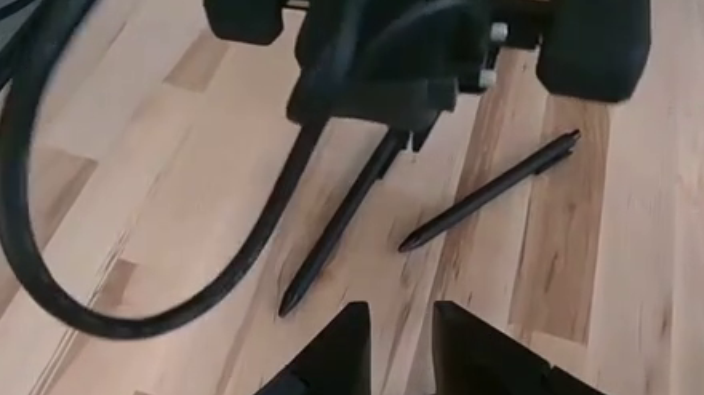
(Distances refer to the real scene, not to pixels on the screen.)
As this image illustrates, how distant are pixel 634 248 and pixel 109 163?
0.319 metres

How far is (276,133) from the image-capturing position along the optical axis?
338 mm

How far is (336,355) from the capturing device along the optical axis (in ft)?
0.255

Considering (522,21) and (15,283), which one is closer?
(522,21)

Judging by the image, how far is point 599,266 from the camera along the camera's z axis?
0.291 m

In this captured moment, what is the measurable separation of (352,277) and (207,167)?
116 millimetres

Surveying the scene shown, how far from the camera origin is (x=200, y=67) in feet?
1.200

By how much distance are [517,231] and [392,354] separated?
0.342 ft

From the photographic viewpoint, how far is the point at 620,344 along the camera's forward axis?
268 mm

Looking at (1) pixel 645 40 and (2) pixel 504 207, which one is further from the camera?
(2) pixel 504 207

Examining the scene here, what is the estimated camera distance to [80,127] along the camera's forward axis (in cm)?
34.0

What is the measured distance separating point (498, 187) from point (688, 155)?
0.131 metres

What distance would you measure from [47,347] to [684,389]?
330 millimetres

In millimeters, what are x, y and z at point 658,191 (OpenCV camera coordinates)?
(188, -4, 317)

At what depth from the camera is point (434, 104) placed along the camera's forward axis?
154 millimetres

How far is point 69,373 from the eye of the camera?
0.854ft

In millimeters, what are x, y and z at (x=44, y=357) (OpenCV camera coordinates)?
(-159, 83, 265)

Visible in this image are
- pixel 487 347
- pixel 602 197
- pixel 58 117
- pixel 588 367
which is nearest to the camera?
pixel 487 347

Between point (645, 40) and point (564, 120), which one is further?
point (564, 120)

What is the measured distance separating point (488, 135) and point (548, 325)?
12.7cm

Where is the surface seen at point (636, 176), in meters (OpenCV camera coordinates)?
(0.177, -0.013, 0.322)

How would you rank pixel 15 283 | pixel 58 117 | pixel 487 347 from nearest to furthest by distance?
pixel 487 347, pixel 15 283, pixel 58 117

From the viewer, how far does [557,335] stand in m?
0.271
